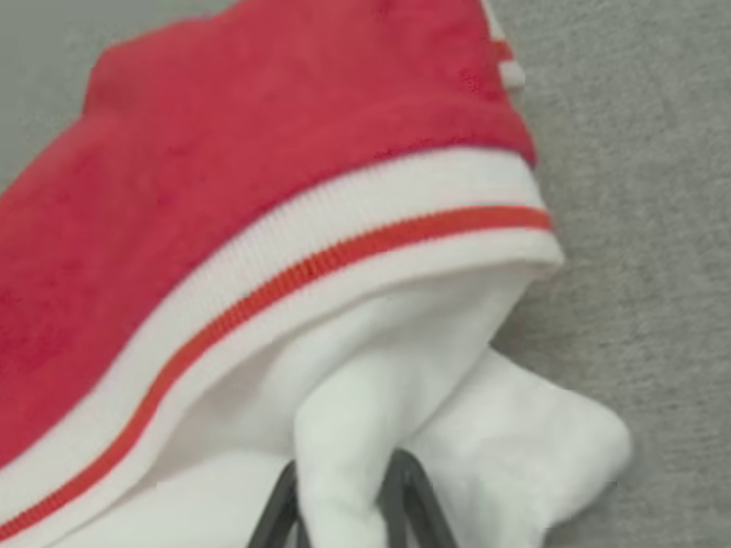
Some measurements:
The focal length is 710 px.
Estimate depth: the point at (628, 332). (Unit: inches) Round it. 5 in.
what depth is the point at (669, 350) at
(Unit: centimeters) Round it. 11 cm.
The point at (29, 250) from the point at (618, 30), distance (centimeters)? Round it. 13 cm.
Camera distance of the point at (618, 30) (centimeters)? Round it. 17 cm.
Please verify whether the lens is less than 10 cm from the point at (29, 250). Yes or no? No.
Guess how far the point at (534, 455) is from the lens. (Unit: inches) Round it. 4 in.
